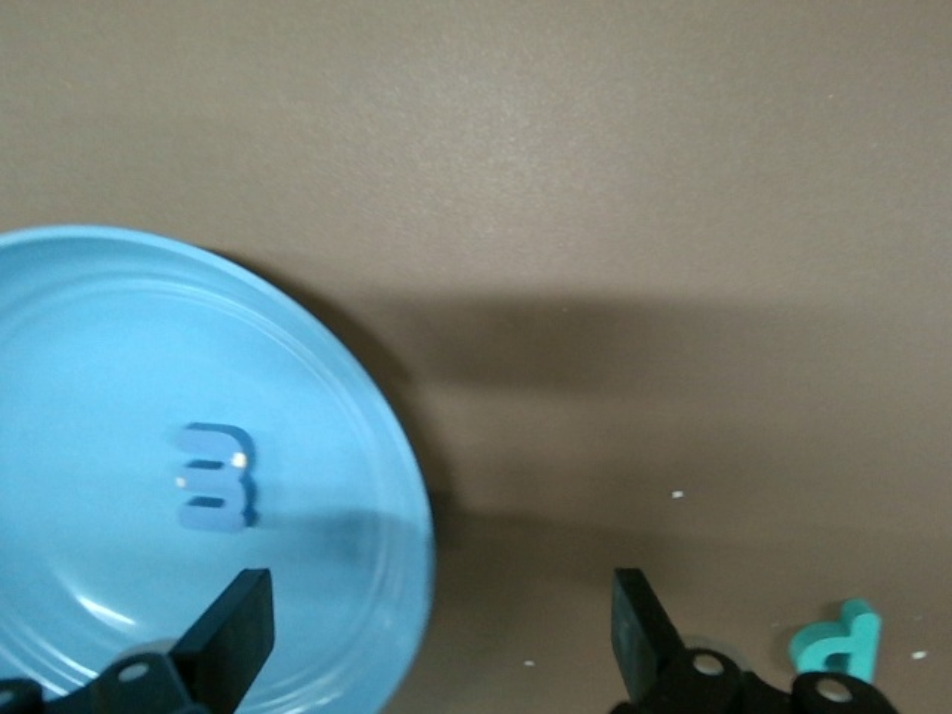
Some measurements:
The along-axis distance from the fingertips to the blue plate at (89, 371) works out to 3 cm.
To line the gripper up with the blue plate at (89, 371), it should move 12 cm left and 6 cm up.
